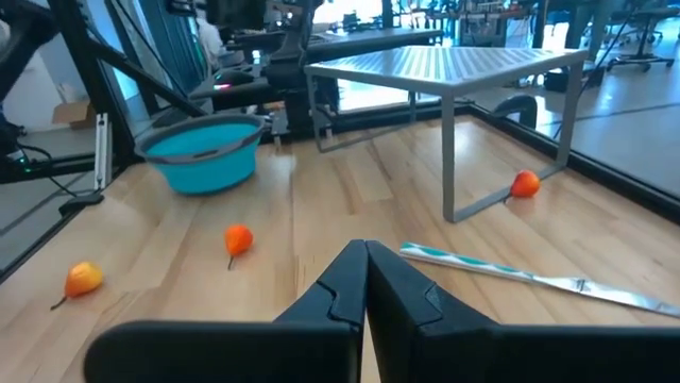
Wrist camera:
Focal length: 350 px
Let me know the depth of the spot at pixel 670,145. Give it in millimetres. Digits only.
2405
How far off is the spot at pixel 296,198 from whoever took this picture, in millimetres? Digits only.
492
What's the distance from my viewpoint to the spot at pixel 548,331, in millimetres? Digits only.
34
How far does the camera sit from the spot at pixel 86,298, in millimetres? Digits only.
348
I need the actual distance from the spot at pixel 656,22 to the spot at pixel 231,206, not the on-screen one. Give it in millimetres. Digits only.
6007
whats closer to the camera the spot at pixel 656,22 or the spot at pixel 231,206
spot at pixel 231,206
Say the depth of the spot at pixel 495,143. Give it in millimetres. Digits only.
588
